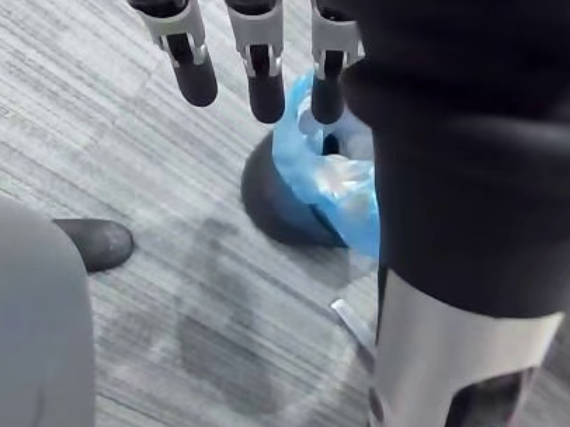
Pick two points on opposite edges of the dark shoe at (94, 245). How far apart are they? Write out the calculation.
Actual span ≈ 6.2 cm
Opposite edges: (94, 219), (94, 271)
Span in pixels = 271 - 219 = 52 px
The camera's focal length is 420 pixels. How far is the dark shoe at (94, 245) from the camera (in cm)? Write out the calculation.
Distance = focal length · actual span / span in pixels = 420 · 6.2 / 52 = 50.1 cm
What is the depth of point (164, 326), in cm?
54.9
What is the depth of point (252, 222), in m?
0.61
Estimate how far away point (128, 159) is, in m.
0.55
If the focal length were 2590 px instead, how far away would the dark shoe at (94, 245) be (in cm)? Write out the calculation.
Distance = focal length · actual span / span in pixels = 2590 · 6.2 / 52 = 308.8 cm
